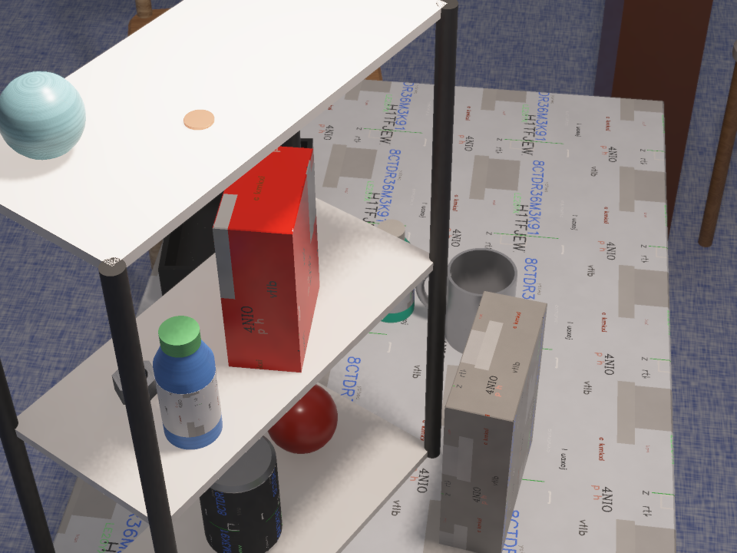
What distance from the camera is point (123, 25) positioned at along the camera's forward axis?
3.317 meters

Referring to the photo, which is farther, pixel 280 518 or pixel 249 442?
pixel 280 518

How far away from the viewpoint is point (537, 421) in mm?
1431

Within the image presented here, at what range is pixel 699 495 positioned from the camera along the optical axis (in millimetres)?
2291

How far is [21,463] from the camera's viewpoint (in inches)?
43.56

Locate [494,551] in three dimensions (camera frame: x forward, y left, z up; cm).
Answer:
(130.3, -11.9, -25.8)

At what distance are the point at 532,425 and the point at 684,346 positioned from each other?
4.054ft

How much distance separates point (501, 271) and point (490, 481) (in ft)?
1.057

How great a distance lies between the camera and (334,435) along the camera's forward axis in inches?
55.44

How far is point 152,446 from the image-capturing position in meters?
0.940

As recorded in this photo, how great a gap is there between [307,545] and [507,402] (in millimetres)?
261

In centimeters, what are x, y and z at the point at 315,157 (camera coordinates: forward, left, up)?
(175.0, 6.7, 15.1)

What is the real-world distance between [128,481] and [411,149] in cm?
81.8

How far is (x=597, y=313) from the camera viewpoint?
60.76 inches

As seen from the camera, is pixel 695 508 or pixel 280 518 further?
pixel 695 508

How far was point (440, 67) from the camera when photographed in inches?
42.09

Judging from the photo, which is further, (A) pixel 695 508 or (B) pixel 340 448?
(A) pixel 695 508
